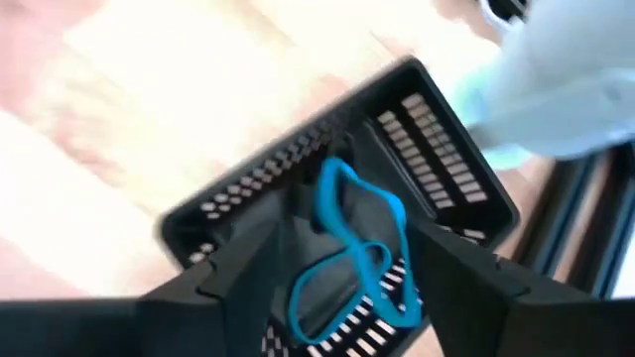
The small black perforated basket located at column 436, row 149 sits 11.2 cm from the gripper's fingertips.
